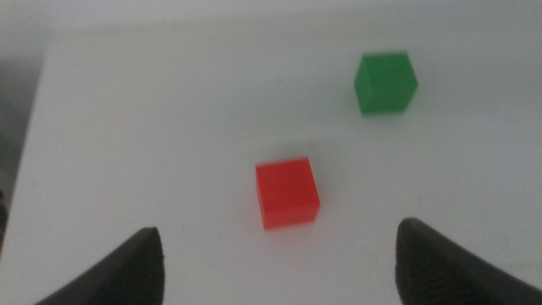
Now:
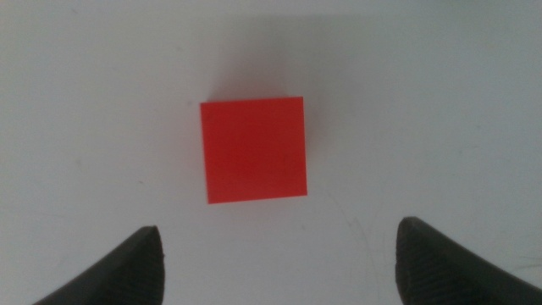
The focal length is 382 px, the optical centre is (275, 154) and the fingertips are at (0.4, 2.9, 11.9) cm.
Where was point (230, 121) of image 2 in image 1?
[271, 171]
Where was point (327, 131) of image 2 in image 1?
[331, 194]
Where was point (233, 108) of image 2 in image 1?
[272, 165]
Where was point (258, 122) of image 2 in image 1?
[286, 169]
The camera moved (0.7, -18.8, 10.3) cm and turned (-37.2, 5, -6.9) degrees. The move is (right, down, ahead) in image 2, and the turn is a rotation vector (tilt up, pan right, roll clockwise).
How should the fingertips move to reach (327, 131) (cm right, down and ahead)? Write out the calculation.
In image 1: (331, 194)
Lens distortion: small
Without the rotation = (331, 194) rotated by (37.2, -5, 6.9) degrees = (313, -70)
Disparity in y = -70 − 131 = -201 px
Pixels from centre = -70 − 154 = -224 px
Depth = (focal length × move down − pixels from centre × move ahead) / disparity = (382 × (-18.8) − (-224) × 10.3) / (-201) = (-7181.6 − (-2307.2)) / (-201) = -4874.4 / (-201) = 24.3 cm
Right of the camera = (x − centre x) × depth / focal length = (327 − 275) × 24.3 / 382 = 3.3 cm
Down from the camera = (y − centre y) × depth / focal length = (131 − 154) × 24.3 / 382 = -1.5 cm
From the fingertips = (right, down, depth) − fingertips = (3.3, -1.5, 24.3) − (0.4, 2.9, 11.9) = (2.9, -4.4, 12.4) cm
Would closing now pinch that exact spot? no
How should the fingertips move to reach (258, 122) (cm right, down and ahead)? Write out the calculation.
In image 1: (286, 169)
Lens distortion: small
Without the rotation = (286, 169) rotated by (37.2, -5, 6.9) degrees = (266, -113)
Disparity in y = -113 − 122 = -235 px
Pixels from centre = -113 − 154 = -267 px
Depth = (focal length × move down − pixels from centre × move ahead) / disparity = (382 × (-18.8) − (-267) × 10.3) / (-235) = (-7181.6 − (-2750.1)) / (-235) = -4431.5 / (-235) = 18.9 cm
Right of the camera = (x − centre x) × depth / focal length = (258 − 275) × 18.9 / 382 = -0.8 cm
Down from the camera = (y − centre y) × depth / focal length = (122 − 154) × 18.9 / 382 = -1.6 cm
From the fingertips = (right, down, depth) − fingertips = (-0.8, -1.6, 18.9) − (0.4, 2.9, 11.9) = (-1.2, -4.5, 7.0) cm
Would closing now pinch that exact spot? no
